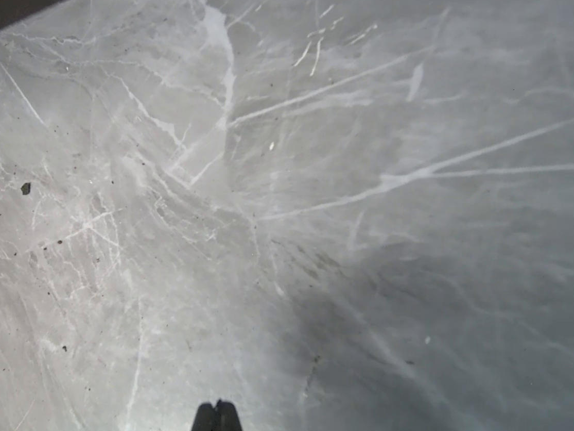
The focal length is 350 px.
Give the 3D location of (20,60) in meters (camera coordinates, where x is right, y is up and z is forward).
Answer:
(-0.159, 0.087, 0.181)

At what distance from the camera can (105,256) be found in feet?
0.483

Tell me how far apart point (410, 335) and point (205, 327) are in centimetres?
7.0

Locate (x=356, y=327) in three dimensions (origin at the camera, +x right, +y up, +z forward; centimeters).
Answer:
(2.1, -3.4, 11.7)

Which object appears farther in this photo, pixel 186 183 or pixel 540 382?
pixel 186 183

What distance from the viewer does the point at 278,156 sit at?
5.17 inches

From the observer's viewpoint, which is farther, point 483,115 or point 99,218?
point 99,218

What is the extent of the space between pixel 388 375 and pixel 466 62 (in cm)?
9.2

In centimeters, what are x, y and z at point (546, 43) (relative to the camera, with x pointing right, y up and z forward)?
(7.0, 4.5, 11.5)

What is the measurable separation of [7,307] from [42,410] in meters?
0.055

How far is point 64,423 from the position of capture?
14.2 cm

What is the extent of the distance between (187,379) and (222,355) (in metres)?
0.018

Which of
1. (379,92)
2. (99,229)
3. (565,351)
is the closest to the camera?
(565,351)

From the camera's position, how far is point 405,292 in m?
0.115

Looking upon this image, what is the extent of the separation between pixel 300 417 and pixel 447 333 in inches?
2.05

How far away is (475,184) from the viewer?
0.376 feet

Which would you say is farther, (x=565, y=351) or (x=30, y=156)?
(x=30, y=156)

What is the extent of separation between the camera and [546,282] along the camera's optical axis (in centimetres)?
10.8

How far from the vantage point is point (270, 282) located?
0.413 feet

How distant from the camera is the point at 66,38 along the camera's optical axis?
0.564 feet

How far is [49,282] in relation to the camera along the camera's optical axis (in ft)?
0.508

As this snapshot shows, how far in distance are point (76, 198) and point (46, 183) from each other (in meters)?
0.026

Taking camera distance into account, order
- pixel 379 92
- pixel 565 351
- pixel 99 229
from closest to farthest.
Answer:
pixel 565 351, pixel 379 92, pixel 99 229
